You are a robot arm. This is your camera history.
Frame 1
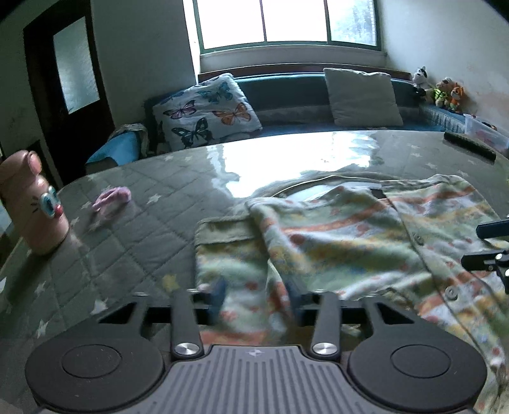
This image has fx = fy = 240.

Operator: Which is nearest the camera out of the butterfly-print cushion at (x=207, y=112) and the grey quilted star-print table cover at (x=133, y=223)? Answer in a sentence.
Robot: In this photo, of the butterfly-print cushion at (x=207, y=112) and the grey quilted star-print table cover at (x=133, y=223), the one closer to the camera is the grey quilted star-print table cover.
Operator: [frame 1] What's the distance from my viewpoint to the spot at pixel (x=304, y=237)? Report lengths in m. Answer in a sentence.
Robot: The estimated depth of the spot at pixel (x=304, y=237) from the camera is 0.224 m.
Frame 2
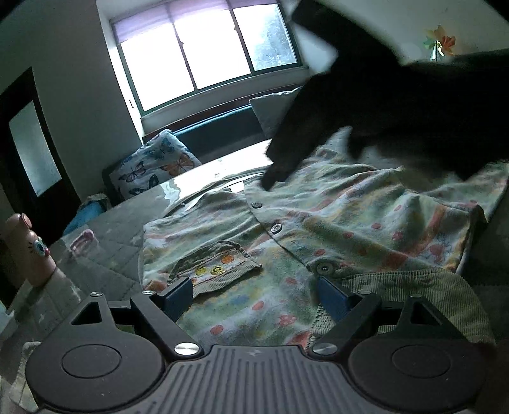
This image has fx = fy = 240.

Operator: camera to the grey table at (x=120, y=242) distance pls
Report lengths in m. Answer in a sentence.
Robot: In this image, the depth of the grey table at (x=120, y=242) is roughly 0.372 m.
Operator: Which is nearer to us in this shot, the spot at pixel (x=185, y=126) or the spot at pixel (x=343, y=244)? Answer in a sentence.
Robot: Checking the spot at pixel (x=185, y=126) against the spot at pixel (x=343, y=244), the one with less depth is the spot at pixel (x=343, y=244).
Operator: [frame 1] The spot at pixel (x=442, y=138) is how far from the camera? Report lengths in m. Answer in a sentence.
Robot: Seen from the camera, the spot at pixel (x=442, y=138) lies at a depth of 0.455 m.
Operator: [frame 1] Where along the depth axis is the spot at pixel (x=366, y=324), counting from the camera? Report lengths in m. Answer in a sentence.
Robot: The estimated depth of the spot at pixel (x=366, y=324) from the camera is 0.079 m.
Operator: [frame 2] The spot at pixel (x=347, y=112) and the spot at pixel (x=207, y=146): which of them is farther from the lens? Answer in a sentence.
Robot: Between the spot at pixel (x=347, y=112) and the spot at pixel (x=207, y=146), the greater distance from the camera belongs to the spot at pixel (x=207, y=146).
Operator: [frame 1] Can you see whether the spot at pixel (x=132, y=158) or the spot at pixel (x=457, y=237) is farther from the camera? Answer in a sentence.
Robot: Of the spot at pixel (x=132, y=158) and the spot at pixel (x=457, y=237), the one farther from the camera is the spot at pixel (x=132, y=158).
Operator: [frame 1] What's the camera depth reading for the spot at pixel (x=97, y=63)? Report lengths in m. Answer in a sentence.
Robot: From where the picture was taken, the spot at pixel (x=97, y=63) is about 1.293 m away.
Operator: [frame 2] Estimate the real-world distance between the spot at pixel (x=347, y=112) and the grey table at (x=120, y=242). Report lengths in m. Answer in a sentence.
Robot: Going straight from the spot at pixel (x=347, y=112) to the grey table at (x=120, y=242) covers 0.397 m.
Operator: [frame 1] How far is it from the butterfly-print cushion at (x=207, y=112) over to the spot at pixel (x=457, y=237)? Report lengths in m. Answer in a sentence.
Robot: The Euclidean distance from the butterfly-print cushion at (x=207, y=112) to the spot at pixel (x=457, y=237) measures 1.508 m.
